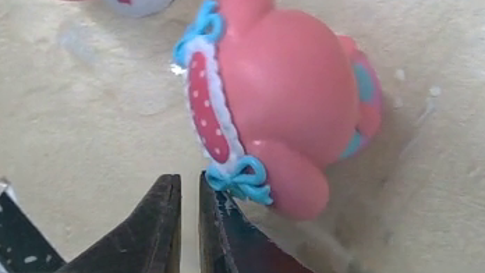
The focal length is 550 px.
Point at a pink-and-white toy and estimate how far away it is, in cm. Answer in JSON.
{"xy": [285, 95], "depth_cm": 11.5}
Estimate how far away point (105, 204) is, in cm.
20.0
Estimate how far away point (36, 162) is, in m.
0.215
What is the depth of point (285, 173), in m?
0.120
